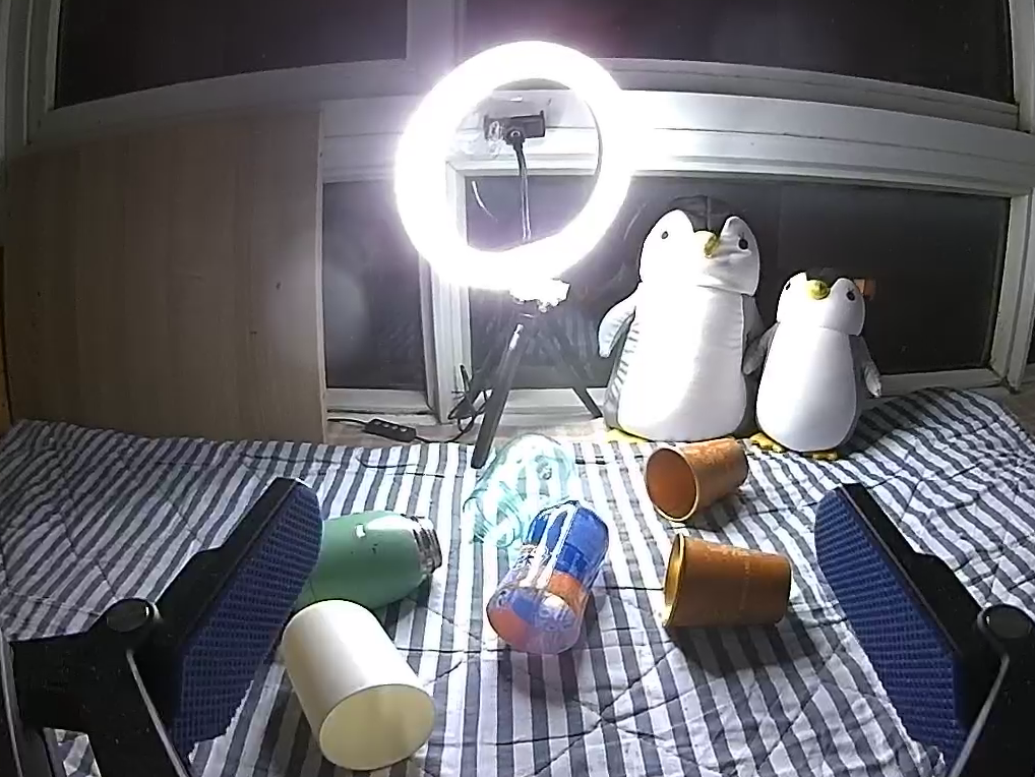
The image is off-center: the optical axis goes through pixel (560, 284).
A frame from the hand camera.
Q1. Estimate the camera-relative 3D coordinates of the bright lamp. Units: centimeters. Axes: x right, y down, z forward.
A1. (-13.2, -9.0, 59.6)

Q2. Can you work out the 3D position of the cup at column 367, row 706 relative to the camera? Please use x right, y down, z forward and give the numbers in centimeters.
A2. (-10.7, 21.6, 27.9)

